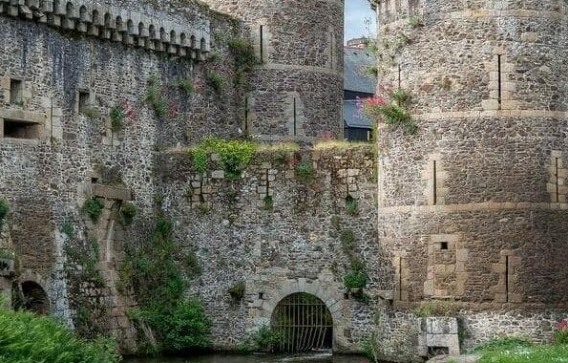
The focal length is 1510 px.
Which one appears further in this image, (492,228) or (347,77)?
(347,77)

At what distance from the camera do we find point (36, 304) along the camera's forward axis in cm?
3016

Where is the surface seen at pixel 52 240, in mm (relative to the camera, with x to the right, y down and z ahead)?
(-4676, 1188, 30548)

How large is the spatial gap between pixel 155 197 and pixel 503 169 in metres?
8.44

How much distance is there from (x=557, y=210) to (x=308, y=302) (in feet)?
22.0

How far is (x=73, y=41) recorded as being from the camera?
31568 mm

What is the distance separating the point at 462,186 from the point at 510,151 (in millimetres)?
1119

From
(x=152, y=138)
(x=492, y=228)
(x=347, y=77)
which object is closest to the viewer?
(x=492, y=228)

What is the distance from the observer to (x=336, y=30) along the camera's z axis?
38274 millimetres

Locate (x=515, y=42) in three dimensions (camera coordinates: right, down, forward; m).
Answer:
(4.40, -2.65, 28.90)

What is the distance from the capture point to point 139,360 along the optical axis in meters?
30.6

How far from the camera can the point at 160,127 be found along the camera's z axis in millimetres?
34065

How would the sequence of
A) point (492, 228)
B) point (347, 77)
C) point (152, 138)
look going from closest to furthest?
point (492, 228) < point (152, 138) < point (347, 77)

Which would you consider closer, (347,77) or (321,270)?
(321,270)

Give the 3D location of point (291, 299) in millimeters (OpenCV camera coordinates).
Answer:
(168, 2594, 33269)

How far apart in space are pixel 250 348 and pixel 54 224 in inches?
202

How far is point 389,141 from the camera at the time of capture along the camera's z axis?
30152 mm

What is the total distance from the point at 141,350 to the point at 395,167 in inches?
262

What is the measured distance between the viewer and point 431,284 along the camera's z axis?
29064mm

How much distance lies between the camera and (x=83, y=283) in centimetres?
3107

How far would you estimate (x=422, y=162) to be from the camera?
29.3m

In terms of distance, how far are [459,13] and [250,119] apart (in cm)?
930
